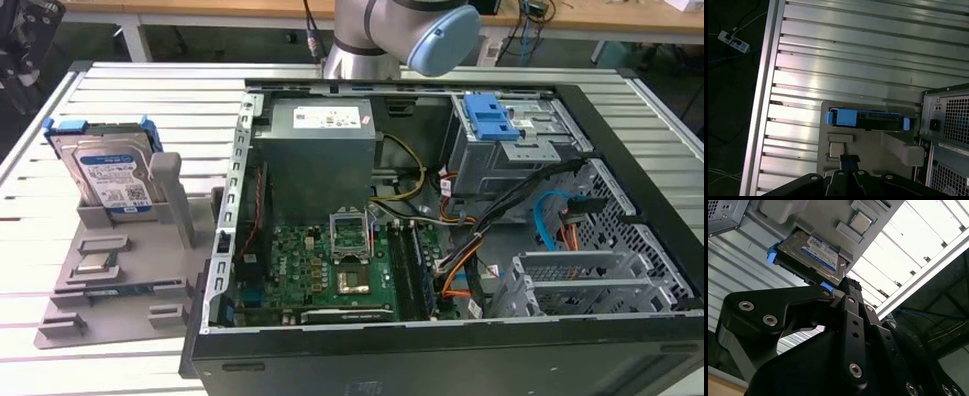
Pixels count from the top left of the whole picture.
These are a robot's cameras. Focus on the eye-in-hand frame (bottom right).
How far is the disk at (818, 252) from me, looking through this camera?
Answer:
around 0.264 m
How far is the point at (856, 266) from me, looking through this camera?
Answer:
around 0.373 m
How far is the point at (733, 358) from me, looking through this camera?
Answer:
around 0.073 m
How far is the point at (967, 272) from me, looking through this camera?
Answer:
around 1.191 m
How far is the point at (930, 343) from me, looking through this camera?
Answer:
around 1.563 m
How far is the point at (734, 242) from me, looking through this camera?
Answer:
around 0.355 m
